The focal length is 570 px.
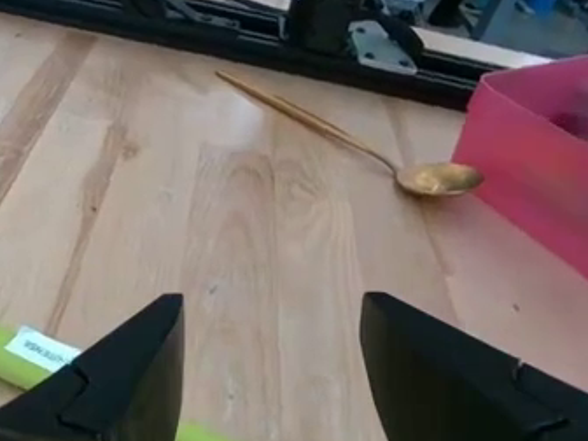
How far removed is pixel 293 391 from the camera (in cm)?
23.5

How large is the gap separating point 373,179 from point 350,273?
9.7 centimetres

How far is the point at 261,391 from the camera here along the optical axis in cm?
23.0

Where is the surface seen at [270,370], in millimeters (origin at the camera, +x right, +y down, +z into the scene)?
(-11, 63, 240)

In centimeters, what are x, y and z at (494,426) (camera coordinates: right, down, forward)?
(2.2, 2.3, 6.7)

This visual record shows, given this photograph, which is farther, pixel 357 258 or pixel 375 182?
pixel 375 182

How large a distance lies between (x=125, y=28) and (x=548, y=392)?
1.421ft

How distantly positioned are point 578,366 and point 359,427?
131 mm

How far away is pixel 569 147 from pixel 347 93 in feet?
0.591

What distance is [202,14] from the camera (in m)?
0.458

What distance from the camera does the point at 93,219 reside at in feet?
0.905

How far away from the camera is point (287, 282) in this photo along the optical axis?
0.925ft

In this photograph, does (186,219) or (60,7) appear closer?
(186,219)

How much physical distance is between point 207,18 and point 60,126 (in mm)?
180

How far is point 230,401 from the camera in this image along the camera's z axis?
0.222m

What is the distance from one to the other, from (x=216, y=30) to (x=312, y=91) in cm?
9.1

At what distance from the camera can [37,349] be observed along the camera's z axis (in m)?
0.196

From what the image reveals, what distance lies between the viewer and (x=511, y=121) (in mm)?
357

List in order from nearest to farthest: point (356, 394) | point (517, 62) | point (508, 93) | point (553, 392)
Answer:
point (553, 392) → point (356, 394) → point (508, 93) → point (517, 62)

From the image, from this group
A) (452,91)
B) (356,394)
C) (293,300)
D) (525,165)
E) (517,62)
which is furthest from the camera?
(517,62)

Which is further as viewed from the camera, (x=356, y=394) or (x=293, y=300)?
(x=293, y=300)

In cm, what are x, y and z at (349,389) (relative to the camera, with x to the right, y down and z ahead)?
(2.2, 7.1, 24.4)

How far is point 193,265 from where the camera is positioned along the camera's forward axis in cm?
27.2
